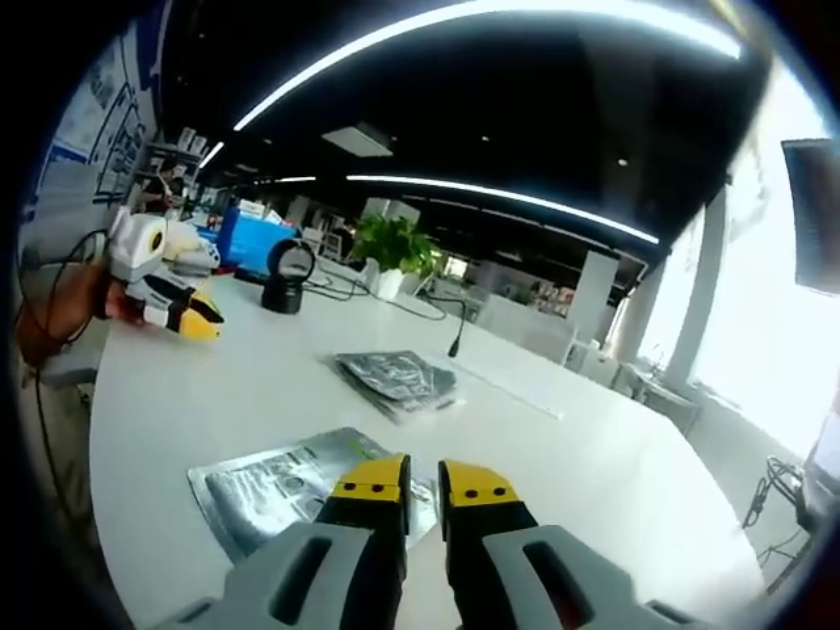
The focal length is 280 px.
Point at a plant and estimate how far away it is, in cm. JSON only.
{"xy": [391, 242], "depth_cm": 94.5}
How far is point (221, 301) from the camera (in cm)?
37.4
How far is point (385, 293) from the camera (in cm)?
103.2
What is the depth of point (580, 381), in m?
0.804
